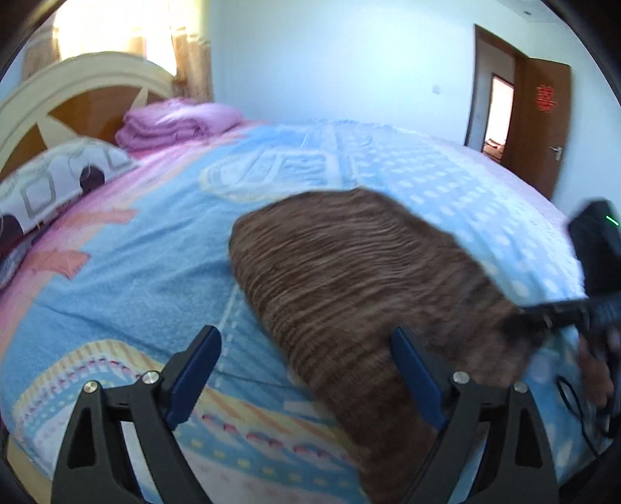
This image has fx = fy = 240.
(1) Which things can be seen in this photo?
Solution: A bed with a curved headboard, a blue patterned bedspread, a patterned pillow, a folded pinkish-purple quilt, a brown piece of fabric, curtains, an open door with a red decoration, and black grippers are in view.
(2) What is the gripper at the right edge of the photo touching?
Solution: A brown piece of fabric
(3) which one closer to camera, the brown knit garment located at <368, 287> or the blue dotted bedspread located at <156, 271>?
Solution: the brown knit garment
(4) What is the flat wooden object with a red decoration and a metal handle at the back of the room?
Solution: It is an open brown door.
